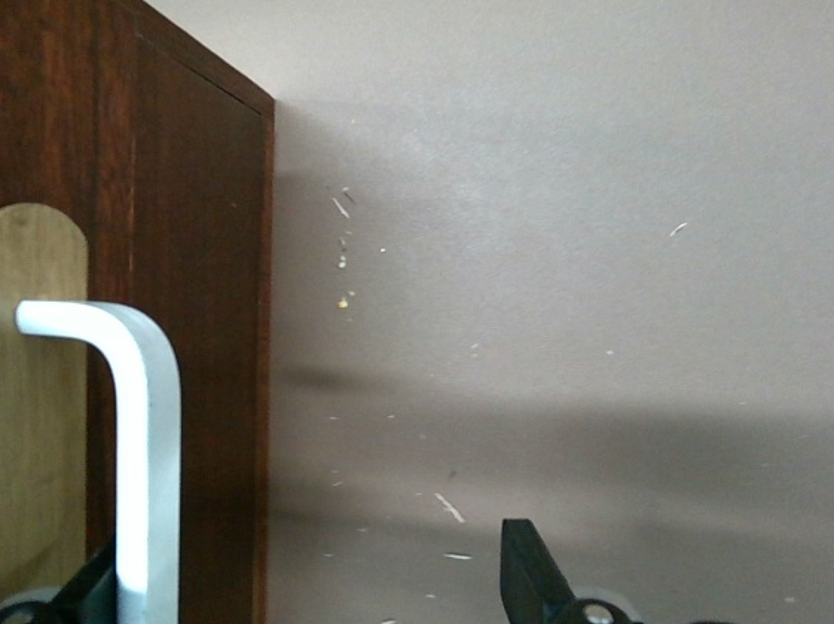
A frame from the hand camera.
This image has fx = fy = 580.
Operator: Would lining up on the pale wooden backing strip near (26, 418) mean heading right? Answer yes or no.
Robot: No.
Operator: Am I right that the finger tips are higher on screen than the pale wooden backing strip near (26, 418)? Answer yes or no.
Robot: No.
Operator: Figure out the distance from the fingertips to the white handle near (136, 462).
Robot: 6.8 centimetres.
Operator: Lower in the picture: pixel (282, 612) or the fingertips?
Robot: Pixel (282, 612).
